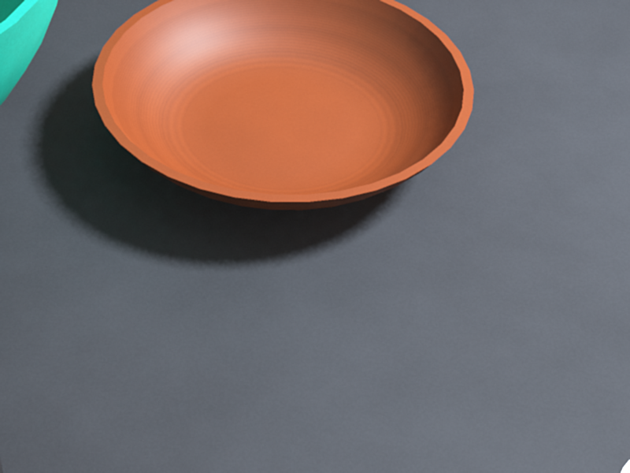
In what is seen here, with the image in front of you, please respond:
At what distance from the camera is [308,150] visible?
414 millimetres

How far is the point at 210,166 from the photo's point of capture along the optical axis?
406mm

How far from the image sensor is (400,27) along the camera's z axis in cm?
44.0

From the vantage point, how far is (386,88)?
1.428 feet

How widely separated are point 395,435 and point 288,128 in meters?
0.120

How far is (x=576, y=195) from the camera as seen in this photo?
410 millimetres

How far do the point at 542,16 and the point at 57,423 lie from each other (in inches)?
9.39

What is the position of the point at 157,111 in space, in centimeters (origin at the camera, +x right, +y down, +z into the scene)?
(-4.8, -3.8, 42.0)

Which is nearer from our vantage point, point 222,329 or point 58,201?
point 222,329

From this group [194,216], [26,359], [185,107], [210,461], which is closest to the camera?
[210,461]

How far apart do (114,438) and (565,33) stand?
229 mm

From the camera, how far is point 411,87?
1.412 feet

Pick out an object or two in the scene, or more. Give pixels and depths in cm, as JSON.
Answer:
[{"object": "bowl", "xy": [283, 97], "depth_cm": 43.3}]

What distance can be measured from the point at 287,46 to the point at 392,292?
0.111 metres

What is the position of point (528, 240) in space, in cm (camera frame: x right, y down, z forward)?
(6.2, 0.1, 39.4)

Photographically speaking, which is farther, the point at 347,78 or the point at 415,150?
the point at 347,78

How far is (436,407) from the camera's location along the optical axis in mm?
346

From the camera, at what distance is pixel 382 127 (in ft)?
1.389
